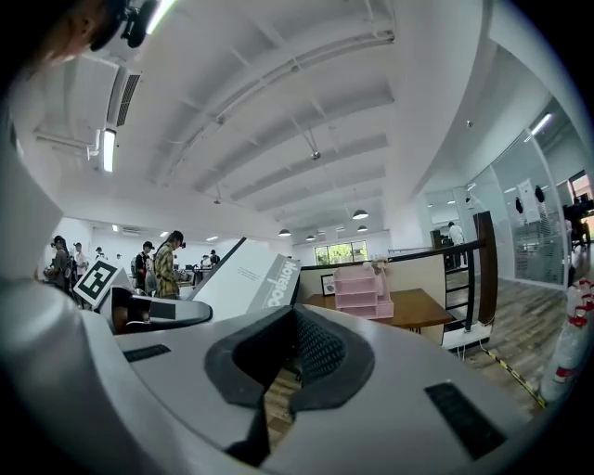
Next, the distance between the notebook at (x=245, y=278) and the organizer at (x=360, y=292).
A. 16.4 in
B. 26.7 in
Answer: B. 26.7 in
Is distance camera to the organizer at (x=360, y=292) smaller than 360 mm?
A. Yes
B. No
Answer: B. No
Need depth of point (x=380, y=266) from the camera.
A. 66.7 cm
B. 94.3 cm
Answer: B. 94.3 cm
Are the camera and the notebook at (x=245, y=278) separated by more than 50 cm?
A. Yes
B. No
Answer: B. No
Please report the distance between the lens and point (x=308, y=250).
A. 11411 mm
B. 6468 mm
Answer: B. 6468 mm
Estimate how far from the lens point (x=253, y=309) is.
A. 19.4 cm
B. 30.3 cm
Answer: A. 19.4 cm
